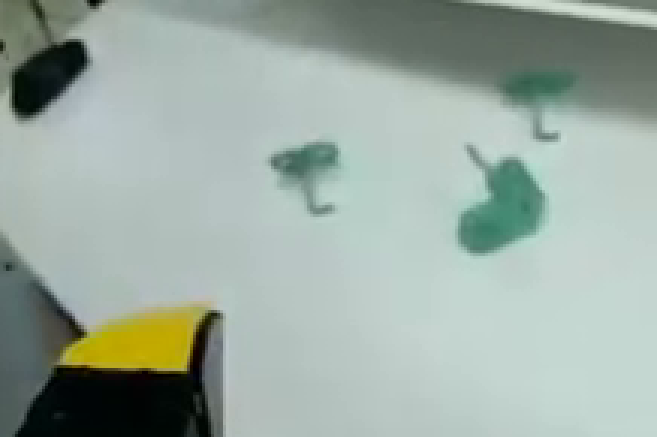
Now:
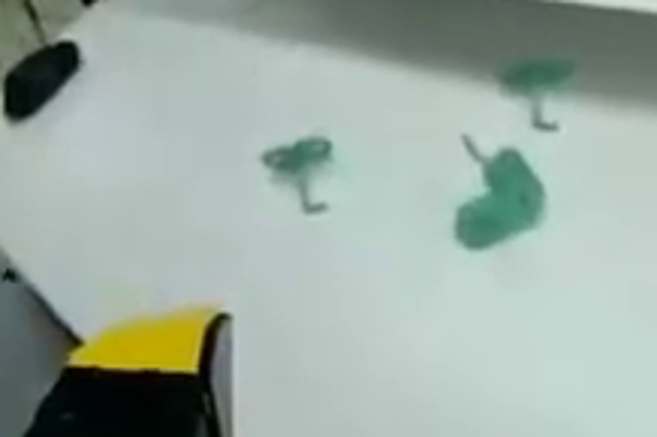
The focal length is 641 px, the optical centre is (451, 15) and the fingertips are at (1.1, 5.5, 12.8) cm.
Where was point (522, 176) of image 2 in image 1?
[525, 184]
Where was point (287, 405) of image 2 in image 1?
[294, 402]
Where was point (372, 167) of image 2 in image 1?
[377, 172]
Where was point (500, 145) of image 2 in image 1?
[502, 154]
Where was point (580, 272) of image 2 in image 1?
[582, 279]
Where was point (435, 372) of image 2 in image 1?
[439, 372]
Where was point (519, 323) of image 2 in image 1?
[522, 327]
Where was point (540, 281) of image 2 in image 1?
[543, 287]
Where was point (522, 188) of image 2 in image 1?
[525, 195]
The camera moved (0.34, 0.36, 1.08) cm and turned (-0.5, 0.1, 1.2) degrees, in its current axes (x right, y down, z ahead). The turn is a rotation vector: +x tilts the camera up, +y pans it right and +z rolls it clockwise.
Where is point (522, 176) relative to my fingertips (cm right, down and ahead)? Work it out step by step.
In image 1: (525, 184)
Lens distortion: small
Without the rotation = (525, 184) rotated by (0.5, -0.1, -1.2) degrees = (527, 176)
Shift in x = 527 - 522 = 5 px, too small to triangulate
Depth ≈ 33.0 cm
Right of the camera ≈ 3.8 cm
Down from the camera ≈ 8.5 cm
Offset = (right, down, depth) - fingertips = (3.8, 8.5, 33.0) - (1.1, 5.5, 12.8) = (2.7, 3.0, 20.2) cm
Between the fingers? no
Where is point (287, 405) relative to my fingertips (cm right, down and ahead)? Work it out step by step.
In image 1: (294, 402)
Lens distortion: too large to triangulate
Depth ≈ 25.5 cm
Right of the camera ≈ -7.7 cm
Down from the camera ≈ 18.4 cm
Offset = (right, down, depth) - fingertips = (-7.7, 18.4, 25.5) - (1.1, 5.5, 12.8) = (-8.8, 12.9, 12.7) cm
Between the fingers? no
